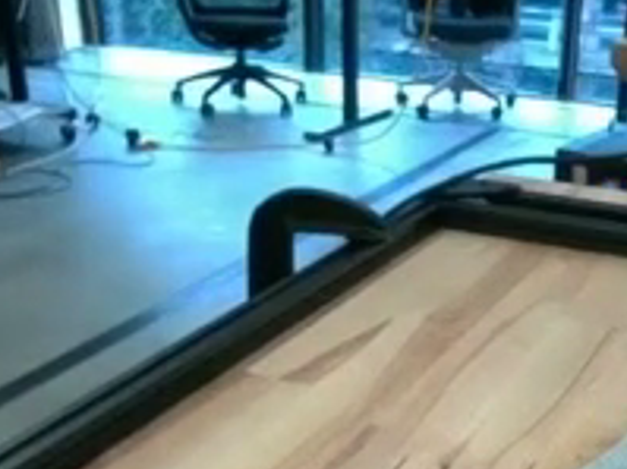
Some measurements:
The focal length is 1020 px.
Of the point at (272, 203) and the point at (483, 1), is the latter farther from the camera?
yes

Which of the point at (29, 401) or the point at (159, 1) is the shorter distance from the camera?
The closer one is the point at (29, 401).

How far apart, point to point, are the point at (159, 1) and the point at (272, 203)?
My estimate is 441 cm.

